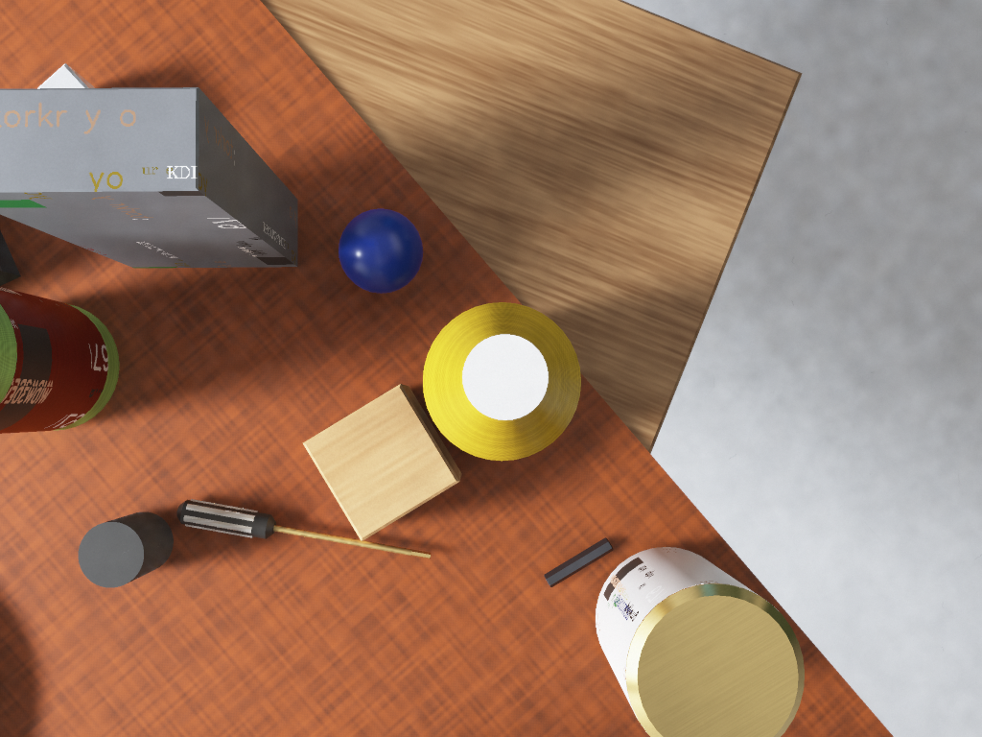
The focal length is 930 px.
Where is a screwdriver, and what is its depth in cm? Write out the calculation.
Location: (263, 526)
Edges: (178, 510), (430, 556)
Span in pixels = sqrt((430 - 178)**2 + (556 - 510)**2) = 256 px
Physical span ~ 13.1 cm
Depth = focal length * physical span / span in pixels = 930 * 13.1 / 256 = 47.6 cm
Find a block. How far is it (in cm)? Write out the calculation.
Location: (383, 461)
Edges: (353, 412), (413, 509)
Span in pixels = sqrt((413 - 353)**2 + (509 - 412)**2) = 114 px
Physical span ~ 5.4 cm
Depth = focal length * physical span / span in pixels = 930 * 5.4 / 114 = 44.1 cm
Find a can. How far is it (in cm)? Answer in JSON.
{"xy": [698, 649], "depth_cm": 37.9}
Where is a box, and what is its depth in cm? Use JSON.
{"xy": [143, 178], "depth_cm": 32.0}
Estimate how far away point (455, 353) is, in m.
0.356
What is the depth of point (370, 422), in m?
0.438
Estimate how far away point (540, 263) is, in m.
0.499
